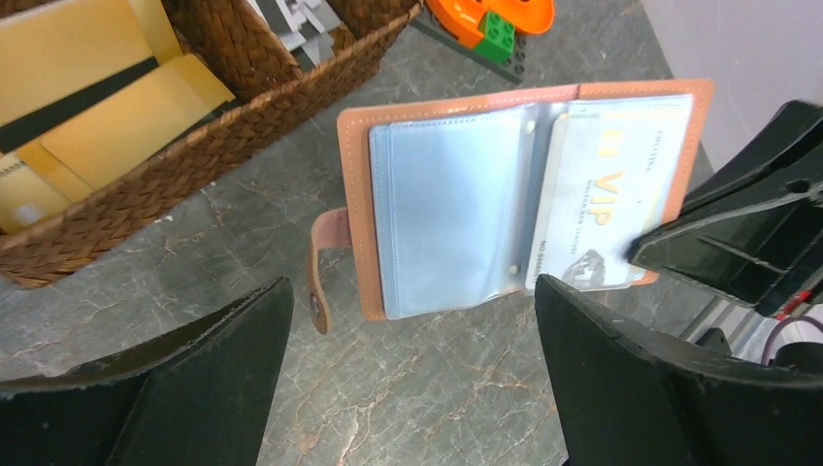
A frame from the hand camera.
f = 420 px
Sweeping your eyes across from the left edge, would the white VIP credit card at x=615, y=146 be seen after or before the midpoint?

After

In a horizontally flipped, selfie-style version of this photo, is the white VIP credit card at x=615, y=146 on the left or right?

Left

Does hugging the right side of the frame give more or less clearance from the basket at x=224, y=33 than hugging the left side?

More

